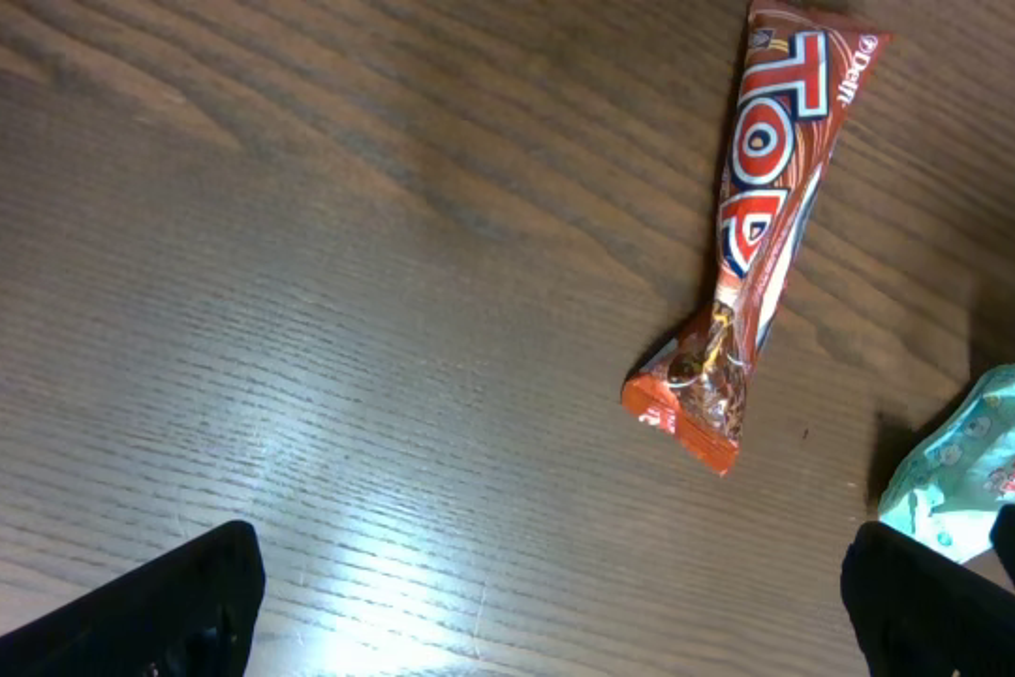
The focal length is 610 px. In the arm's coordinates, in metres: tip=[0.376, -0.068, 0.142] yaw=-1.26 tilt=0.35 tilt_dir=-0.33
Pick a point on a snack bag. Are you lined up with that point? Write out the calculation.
Snack bag: at (812, 53)
Spot straight below the gripper: (466, 358)
Offset right in the picture ≈ 0.120 m
Offset up in the picture ≈ 0.113 m
Picture right, in the arm's axes = (cos(yaw), sin(yaw)) = (cos(-1.26), sin(-1.26)) = (0.306, -0.952)
Picture up, in the arm's axes = (-sin(yaw), cos(yaw)) = (0.952, 0.306)
Move = offset right × picture right + offset up × picture up = 0.120 × (0.306, -0.952) + 0.113 × (0.952, 0.306) = (0.144, -0.080) m
Goal = tip + move = (0.376, -0.068) + (0.144, -0.080) = (0.520, -0.148) m
Length of the move = √(0.144² + (-0.080)²) = 0.165 m
Lined up (within 0.02 m)? 0.165 ≥ 0.02, so no
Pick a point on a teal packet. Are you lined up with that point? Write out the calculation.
Teal packet: at (991, 461)
Spot straight below the gripper: (466, 358)
Offset right in the picture ≈ 0.222 m
Offset up in the picture ≈ -0.046 m
Picture right, in the arm's axes = (cos(yaw), sin(yaw)) = (cos(-1.26), sin(-1.26)) = (0.306, -0.952)
Picture up, in the arm's axes = (-sin(yaw), cos(yaw)) = (0.952, 0.306)
Move = offset right × picture right + offset up × picture up = 0.222 × (0.306, -0.952) + (-0.046) × (0.952, 0.306) = (0.024, -0.225) m
Goal = tip + move = (0.376, -0.068) + (0.024, -0.225) = (0.400, -0.293) m
Length of the move = √(0.024² + (-0.225)²) = 0.226 m
Lined up (within 0.02 m)? 0.226 ≥ 0.02, so no
